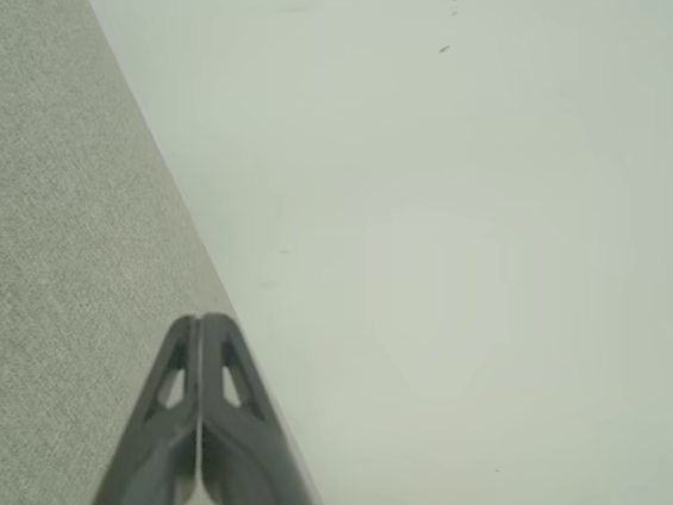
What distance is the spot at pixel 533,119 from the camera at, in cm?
65.6 cm
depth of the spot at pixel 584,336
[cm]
78.3 cm
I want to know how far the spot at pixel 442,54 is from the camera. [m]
0.613 m
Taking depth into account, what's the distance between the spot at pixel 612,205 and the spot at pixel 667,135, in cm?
8.2 cm
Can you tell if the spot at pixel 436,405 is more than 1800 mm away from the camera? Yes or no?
no
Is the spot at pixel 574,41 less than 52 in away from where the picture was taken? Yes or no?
yes
